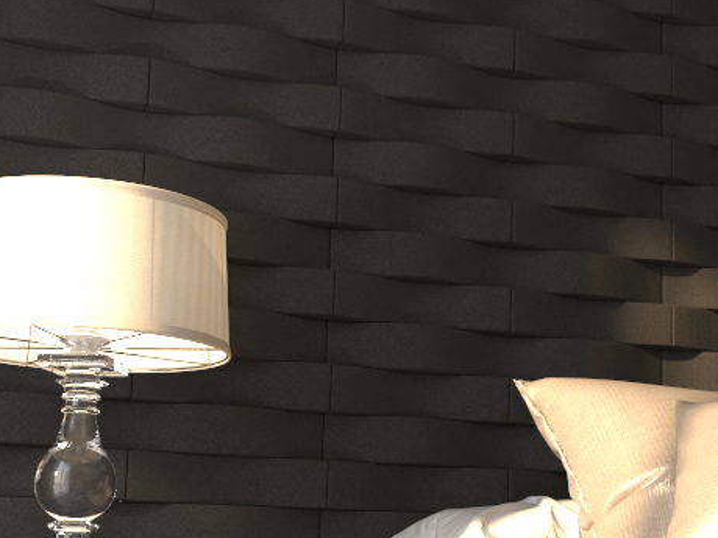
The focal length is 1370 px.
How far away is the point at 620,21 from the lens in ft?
10.6

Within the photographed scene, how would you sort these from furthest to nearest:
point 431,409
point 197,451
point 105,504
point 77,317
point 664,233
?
point 664,233 > point 431,409 > point 197,451 > point 105,504 > point 77,317

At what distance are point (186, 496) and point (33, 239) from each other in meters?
0.84

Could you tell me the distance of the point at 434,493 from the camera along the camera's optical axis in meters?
2.89

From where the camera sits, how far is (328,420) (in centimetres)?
287

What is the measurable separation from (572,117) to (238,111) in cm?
76

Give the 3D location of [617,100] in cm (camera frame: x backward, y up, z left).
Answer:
(-318, 39, -60)

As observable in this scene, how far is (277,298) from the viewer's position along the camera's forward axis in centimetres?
287

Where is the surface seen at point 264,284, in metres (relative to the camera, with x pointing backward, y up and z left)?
(-2.87, -0.03, 0.19)

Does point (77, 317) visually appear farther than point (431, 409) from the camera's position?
No

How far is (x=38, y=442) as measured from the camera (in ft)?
8.69

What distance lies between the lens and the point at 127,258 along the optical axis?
81.6 inches

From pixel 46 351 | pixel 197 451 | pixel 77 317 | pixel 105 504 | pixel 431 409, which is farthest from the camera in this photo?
pixel 431 409

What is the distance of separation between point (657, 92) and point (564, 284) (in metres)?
0.54

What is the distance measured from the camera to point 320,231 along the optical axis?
2943mm

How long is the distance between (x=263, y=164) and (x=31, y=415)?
0.69m

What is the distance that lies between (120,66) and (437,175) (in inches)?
27.3

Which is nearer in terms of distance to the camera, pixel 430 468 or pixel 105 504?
pixel 105 504

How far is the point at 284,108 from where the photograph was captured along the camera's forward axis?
2.96 m

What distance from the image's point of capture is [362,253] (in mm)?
2947

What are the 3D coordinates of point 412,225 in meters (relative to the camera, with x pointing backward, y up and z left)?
(-3.00, 0.09, -0.12)

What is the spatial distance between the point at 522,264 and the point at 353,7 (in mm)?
666

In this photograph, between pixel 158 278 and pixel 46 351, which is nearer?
pixel 158 278
